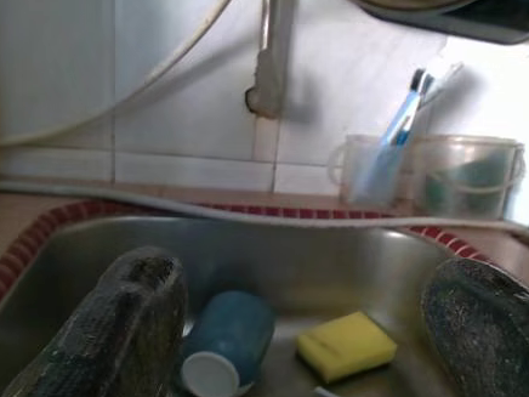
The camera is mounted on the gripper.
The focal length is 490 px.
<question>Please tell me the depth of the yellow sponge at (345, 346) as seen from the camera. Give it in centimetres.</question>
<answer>52 centimetres</answer>
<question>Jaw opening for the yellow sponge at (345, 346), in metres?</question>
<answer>0.10 metres</answer>
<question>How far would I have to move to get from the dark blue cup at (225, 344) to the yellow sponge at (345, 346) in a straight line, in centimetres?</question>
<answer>15 centimetres</answer>
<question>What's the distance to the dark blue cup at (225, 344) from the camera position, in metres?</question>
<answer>0.44 metres</answer>
